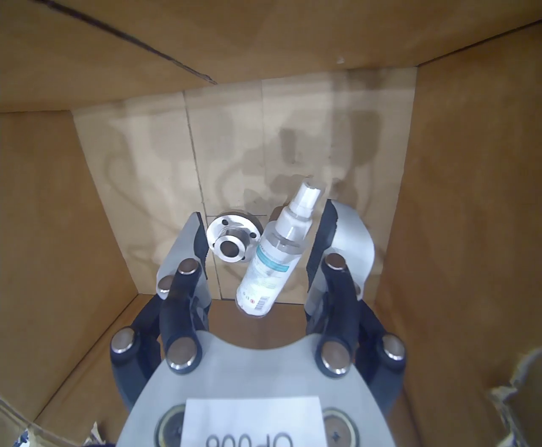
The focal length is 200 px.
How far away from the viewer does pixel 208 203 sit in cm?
21.0

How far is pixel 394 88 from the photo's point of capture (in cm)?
14.9

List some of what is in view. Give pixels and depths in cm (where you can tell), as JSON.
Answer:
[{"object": "round metal flange", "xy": [233, 240], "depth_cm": 19.7}, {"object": "clear spray bottle", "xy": [277, 249]}]

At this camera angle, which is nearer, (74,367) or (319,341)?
(319,341)

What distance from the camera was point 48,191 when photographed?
6.99 inches

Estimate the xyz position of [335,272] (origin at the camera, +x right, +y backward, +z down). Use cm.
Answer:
(3.1, -8.5, 2.3)

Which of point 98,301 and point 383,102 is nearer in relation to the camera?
point 383,102

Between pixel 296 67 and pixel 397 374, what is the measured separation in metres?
0.174

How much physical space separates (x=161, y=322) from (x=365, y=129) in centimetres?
18.9

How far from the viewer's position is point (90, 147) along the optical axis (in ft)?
0.668

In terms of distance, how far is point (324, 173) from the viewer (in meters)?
0.183

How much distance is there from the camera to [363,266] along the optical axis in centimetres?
9.6

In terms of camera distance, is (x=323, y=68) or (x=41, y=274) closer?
(x=323, y=68)

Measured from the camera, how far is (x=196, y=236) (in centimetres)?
11.2

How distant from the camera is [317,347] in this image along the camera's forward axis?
0.059m

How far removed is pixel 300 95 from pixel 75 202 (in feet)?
0.787

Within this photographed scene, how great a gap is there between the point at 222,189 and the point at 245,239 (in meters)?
0.055

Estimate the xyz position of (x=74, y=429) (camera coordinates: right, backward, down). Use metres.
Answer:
(-0.153, -0.145, 0.173)
